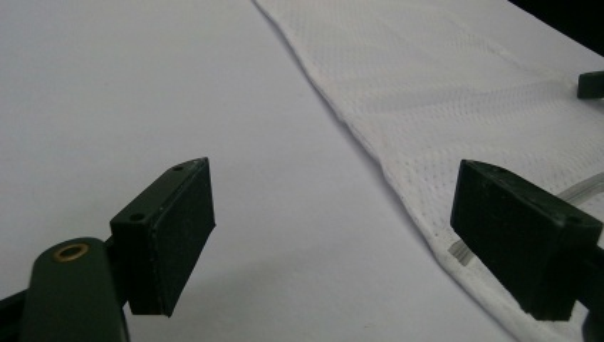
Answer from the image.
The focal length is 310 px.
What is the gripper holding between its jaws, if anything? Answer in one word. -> Nothing
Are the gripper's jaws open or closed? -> The gripper's jaws are open.
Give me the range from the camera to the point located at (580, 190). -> 245 mm
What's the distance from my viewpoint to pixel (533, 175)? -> 244 mm
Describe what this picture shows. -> A robot gripper with dark jaws is above a white surface, with a piece of white mesh fabric lying on the right side.
